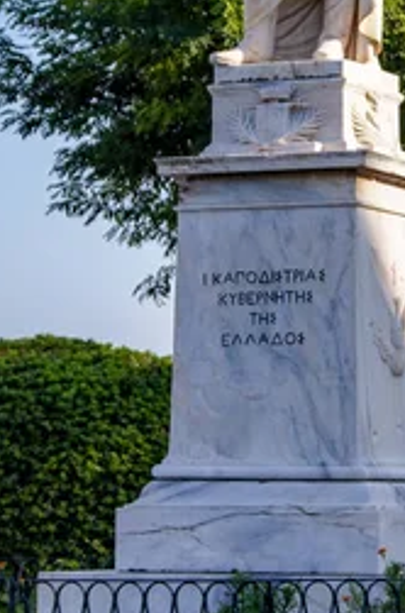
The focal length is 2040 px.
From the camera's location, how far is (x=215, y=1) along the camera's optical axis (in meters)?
21.1

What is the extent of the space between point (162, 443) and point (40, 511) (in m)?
1.10

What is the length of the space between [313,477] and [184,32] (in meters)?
12.1

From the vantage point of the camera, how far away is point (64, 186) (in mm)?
24504

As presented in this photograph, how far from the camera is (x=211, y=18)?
21742 millimetres

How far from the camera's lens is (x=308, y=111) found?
10.5m

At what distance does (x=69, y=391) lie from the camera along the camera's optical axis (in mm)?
15444

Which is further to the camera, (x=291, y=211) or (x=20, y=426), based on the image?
(x=20, y=426)

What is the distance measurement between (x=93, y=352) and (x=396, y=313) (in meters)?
6.23

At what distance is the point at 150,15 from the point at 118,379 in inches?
288

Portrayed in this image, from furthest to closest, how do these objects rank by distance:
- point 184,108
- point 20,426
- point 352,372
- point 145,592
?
point 184,108 > point 20,426 > point 352,372 > point 145,592

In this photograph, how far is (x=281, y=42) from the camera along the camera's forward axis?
1104 centimetres

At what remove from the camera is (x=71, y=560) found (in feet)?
48.8

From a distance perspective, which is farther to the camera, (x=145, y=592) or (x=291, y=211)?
(x=291, y=211)

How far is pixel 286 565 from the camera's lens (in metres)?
9.82

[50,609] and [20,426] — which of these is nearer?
[50,609]

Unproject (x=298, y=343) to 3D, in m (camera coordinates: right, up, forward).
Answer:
(0.48, -0.18, 10.25)

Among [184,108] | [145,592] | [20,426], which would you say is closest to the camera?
[145,592]

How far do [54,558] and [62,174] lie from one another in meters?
10.1

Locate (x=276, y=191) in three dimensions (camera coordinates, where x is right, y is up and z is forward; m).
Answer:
(0.38, 0.58, 10.37)

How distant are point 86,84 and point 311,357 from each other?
13.9 m

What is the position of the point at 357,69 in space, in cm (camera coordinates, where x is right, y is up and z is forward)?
(82, 125, 1071)

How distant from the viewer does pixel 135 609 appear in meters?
10.1
